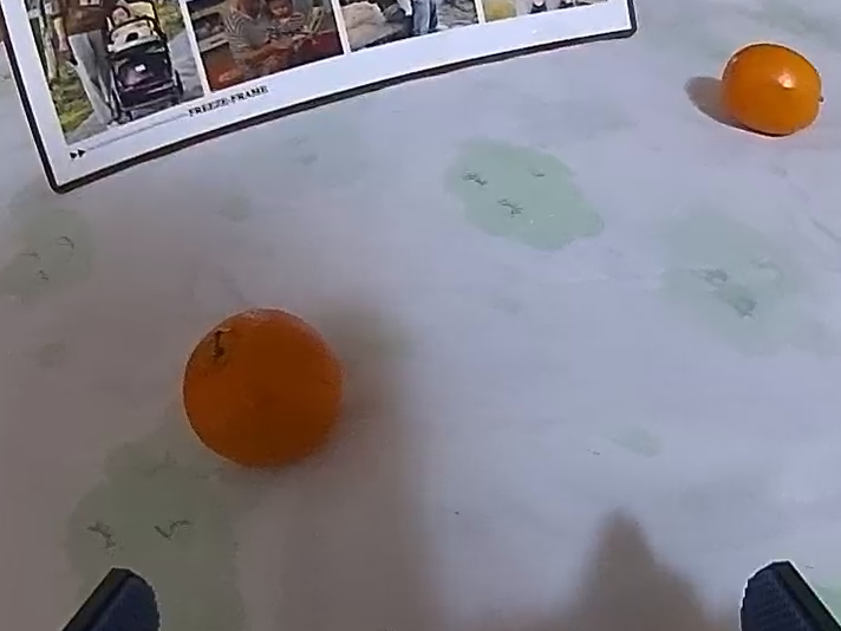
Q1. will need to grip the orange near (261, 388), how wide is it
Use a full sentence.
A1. The real width of the orange near (261, 388) is roughly 3.8cm.

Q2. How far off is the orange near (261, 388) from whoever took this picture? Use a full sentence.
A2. From the viewpoint of this photo, the orange near (261, 388) is 16.0cm away.

